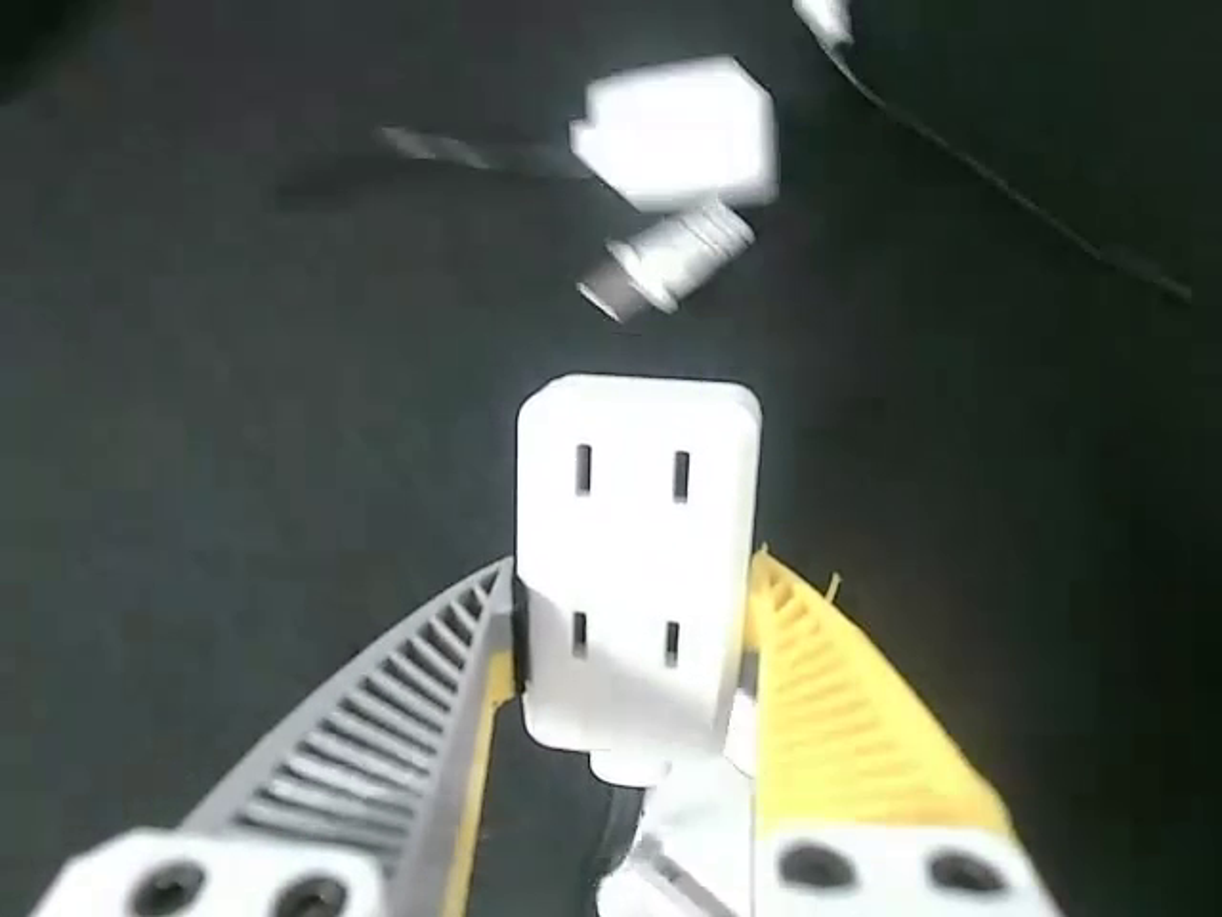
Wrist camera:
- Hey, how wide's the metal-tipped plug?
- approx. 0.027 m
- For my depth test, please say which of the white outlet block and the metal-tipped plug is the farther object.
- the metal-tipped plug
- Length of the metal-tipped plug?
- approx. 0.052 m
